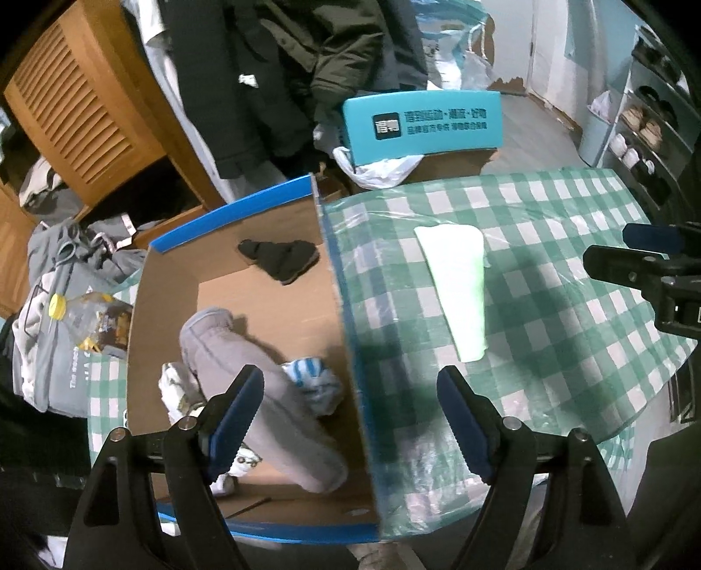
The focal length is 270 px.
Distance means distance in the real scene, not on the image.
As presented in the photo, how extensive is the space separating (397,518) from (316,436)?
0.127 m

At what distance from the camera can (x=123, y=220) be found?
2.173 feet

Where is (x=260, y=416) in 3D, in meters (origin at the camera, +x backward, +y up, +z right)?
(-0.191, -0.096, -0.070)

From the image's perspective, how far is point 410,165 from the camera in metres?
0.466

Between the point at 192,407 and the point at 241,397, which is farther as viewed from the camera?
the point at 192,407

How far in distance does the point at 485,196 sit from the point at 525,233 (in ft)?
0.257

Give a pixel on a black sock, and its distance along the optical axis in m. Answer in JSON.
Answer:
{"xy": [281, 257], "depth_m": 0.298}

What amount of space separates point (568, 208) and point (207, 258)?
54.4 centimetres

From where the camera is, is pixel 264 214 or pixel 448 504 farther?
pixel 264 214

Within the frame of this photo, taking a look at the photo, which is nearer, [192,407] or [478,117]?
[192,407]

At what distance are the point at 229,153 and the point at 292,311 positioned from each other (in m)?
0.376

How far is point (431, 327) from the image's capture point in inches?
10.44

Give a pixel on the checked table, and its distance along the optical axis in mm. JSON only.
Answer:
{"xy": [548, 316], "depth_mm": 259}

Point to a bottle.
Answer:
(75, 316)

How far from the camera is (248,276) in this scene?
13.44 inches

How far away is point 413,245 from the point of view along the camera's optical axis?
312 mm

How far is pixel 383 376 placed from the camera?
25.1 cm

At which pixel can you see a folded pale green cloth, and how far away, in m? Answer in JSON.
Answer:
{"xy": [458, 290], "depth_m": 0.275}

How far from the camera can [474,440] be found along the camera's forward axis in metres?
0.068

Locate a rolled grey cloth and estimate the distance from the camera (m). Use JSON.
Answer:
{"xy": [283, 406], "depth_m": 0.188}

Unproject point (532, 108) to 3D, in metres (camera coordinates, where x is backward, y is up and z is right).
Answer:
(-1.060, 1.159, 1.134)

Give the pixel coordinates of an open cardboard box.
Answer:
(351,307)

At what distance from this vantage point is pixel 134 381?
196mm
